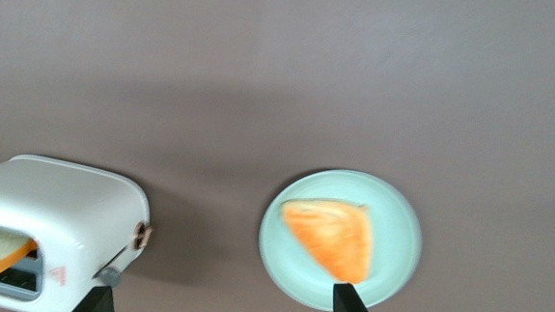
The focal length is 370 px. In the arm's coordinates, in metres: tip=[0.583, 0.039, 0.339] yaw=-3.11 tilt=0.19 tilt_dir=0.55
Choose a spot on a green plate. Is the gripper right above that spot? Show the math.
Green plate: pixel (294, 270)
Spot straight below the gripper: (287, 135)
Gap right in the picture ≈ 0.010 m
Gap up in the picture ≈ -0.189 m
Picture right, in the arm's axes = (cos(yaw), sin(yaw)) = (cos(-3.11), sin(-3.11)) = (-1.000, -0.032)
Picture up, in the arm's axes = (-sin(yaw), cos(yaw)) = (0.032, -1.000)
Move = gap right · picture right + gap up · picture up = 0.010 · (-1.000, -0.032) + (-0.189) · (0.032, -1.000) = (-0.016, 0.189) m
Target = tip + move = (0.583, 0.039) + (-0.016, 0.189) = (0.567, 0.228) m
Distance to move = √((-0.016)² + 0.189²) = 0.190 m
Lined up (within 0.02 m)? 0.190 ≥ 0.02, so no
